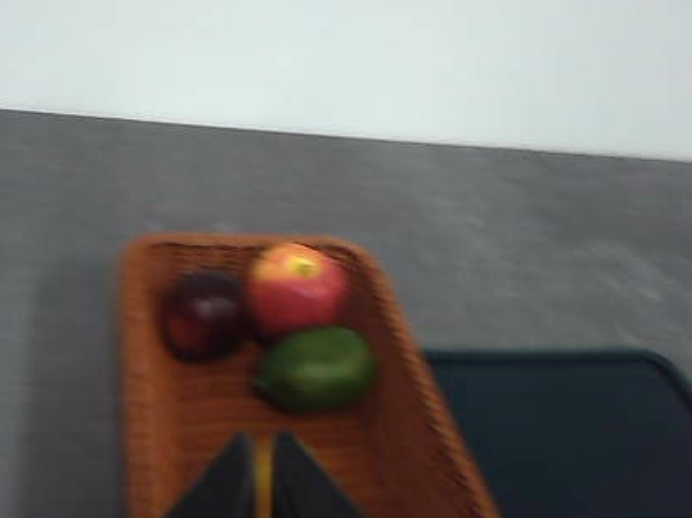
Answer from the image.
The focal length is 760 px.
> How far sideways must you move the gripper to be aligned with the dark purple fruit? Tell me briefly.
Maybe 40 mm left.
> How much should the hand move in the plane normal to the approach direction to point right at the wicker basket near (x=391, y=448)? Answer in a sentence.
Shift 81 mm right and 205 mm down.
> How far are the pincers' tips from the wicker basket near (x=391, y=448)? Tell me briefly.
About 382 mm straight-line.
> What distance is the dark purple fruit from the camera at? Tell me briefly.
Roughly 507 mm.
